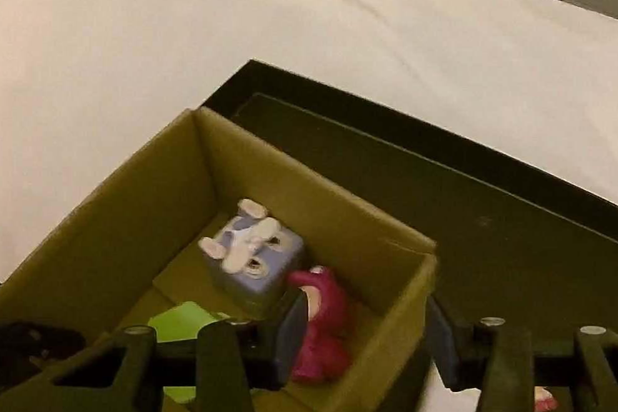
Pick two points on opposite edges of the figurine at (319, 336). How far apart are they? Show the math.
True span: about 6.4 cm
Edge pixels: (318, 266), (321, 381)
Apparent span = sqrt((321 - 318)^2 + (381 - 266)^2) = 115 px
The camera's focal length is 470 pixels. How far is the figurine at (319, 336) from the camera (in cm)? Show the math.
Depth = focal length * true span / apparent span = 470 * 6.4 / 115 = 26.2 cm
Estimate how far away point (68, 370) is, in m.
0.07
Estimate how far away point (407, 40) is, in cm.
43.9
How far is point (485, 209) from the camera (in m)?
0.34
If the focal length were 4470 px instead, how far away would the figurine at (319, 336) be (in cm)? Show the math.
Depth = focal length * true span / apparent span = 4470 * 6.4 / 115 = 248.8 cm
